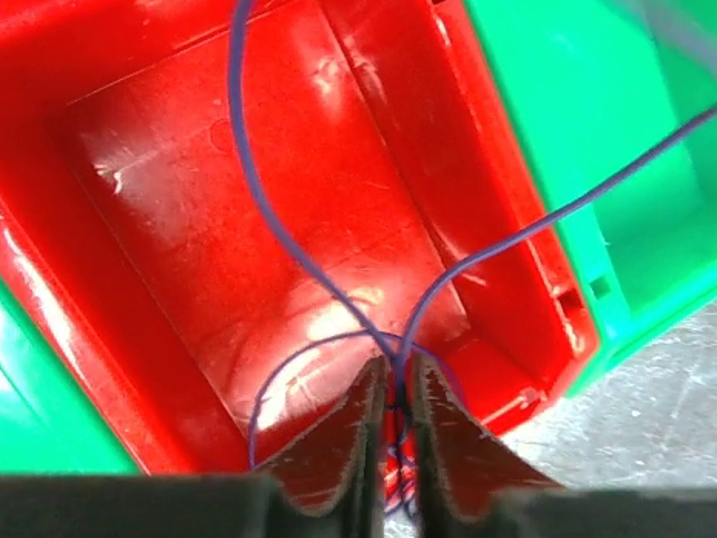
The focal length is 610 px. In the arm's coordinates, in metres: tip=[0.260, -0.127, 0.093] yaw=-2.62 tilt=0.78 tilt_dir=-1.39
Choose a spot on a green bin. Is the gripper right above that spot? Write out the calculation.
Green bin: at (592, 91)
Spot straight below the gripper: (331, 319)
Offset right in the image ≈ 0.108 m
Offset up in the image ≈ 0.087 m
Image right, in the arm's axes = (cos(yaw), sin(yaw)) = (cos(-2.62), sin(-2.62)) = (-0.867, -0.498)
Image up, in the arm's axes = (-sin(yaw), cos(yaw)) = (0.498, -0.867)
Move = offset right × image right + offset up × image up = 0.108 × (-0.867, -0.498) + 0.087 × (0.498, -0.867) = (-0.050, -0.129) m
New position = tip + move = (0.260, -0.127) + (-0.050, -0.129) = (0.210, -0.256) m
Distance to move = √((-0.050)² + (-0.129)²) = 0.138 m
Lined up (within 0.02 m)? 0.138 ≥ 0.02, so no
